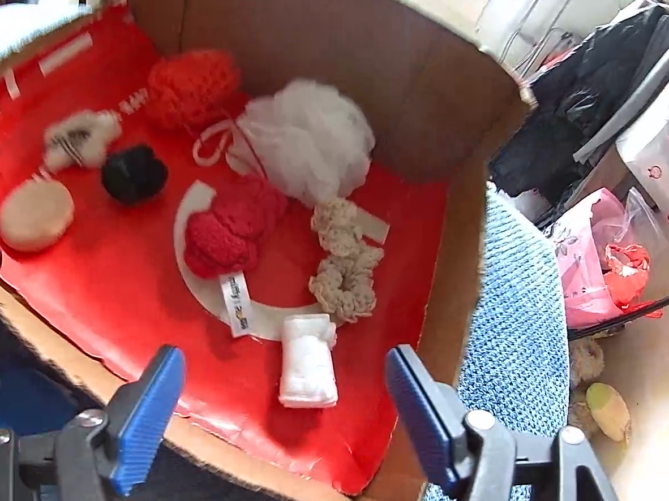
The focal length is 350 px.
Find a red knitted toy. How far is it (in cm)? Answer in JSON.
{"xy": [224, 236], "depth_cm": 18.3}
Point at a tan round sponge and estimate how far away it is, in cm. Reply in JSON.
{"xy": [35, 213], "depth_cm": 17.6}
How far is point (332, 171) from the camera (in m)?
0.21
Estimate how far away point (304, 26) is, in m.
0.22
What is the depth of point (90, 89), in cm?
24.5
